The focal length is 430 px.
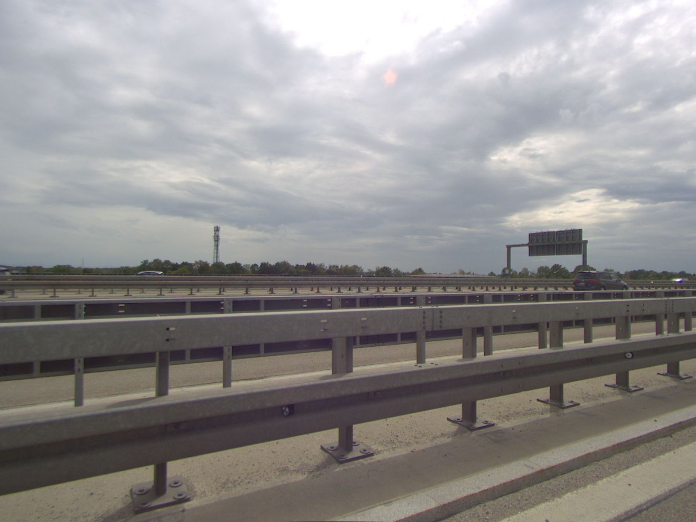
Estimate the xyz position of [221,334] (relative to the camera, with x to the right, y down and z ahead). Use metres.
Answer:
(-2.72, 1.51, 9.12)

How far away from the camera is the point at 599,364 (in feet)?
14.3

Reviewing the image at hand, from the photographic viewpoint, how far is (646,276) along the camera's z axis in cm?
4217

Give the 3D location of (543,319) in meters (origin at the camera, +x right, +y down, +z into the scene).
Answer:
(2.06, 0.59, 4.57)

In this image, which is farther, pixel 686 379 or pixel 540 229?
pixel 540 229

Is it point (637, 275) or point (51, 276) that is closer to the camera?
point (51, 276)

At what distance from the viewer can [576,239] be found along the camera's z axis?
238ft

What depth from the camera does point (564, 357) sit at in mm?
4229

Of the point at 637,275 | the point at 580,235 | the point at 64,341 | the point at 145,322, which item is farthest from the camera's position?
the point at 580,235

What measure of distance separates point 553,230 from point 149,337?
3096 inches

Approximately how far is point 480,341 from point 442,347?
1.25 meters

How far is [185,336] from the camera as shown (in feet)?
28.4

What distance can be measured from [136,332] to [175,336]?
113 centimetres

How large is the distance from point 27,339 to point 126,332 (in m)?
1.70

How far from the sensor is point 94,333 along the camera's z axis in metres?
8.74

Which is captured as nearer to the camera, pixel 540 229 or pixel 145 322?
pixel 145 322

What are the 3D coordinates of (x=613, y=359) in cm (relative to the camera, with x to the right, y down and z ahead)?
(274, 98, 448)

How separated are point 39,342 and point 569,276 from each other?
28.7 meters

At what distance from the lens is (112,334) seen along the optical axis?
874 centimetres

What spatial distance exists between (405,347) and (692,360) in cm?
444

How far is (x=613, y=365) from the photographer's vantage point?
4.51 metres

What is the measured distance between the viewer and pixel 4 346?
7.30 meters

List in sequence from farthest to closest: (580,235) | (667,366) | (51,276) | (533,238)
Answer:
(533,238), (580,235), (51,276), (667,366)
